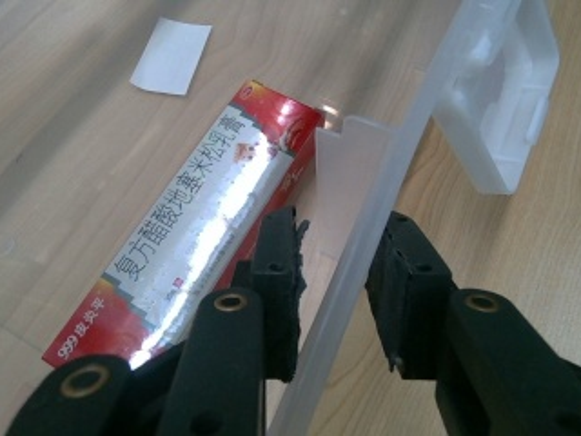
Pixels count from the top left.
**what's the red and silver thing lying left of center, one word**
box

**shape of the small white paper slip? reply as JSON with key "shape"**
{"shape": "rectangular"}

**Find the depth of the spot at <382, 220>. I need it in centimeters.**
about 8.6 cm

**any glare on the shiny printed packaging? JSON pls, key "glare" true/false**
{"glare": true}

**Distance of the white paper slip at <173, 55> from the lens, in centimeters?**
about 23.2 cm

